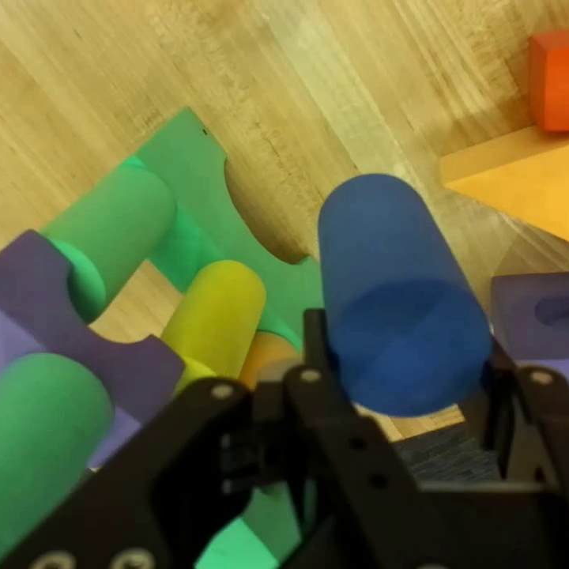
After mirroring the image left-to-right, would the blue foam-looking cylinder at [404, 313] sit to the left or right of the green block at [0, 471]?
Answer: left
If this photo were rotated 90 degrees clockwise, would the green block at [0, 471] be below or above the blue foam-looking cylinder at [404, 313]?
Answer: above
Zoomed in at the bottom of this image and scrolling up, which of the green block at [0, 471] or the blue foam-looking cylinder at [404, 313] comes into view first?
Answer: the green block
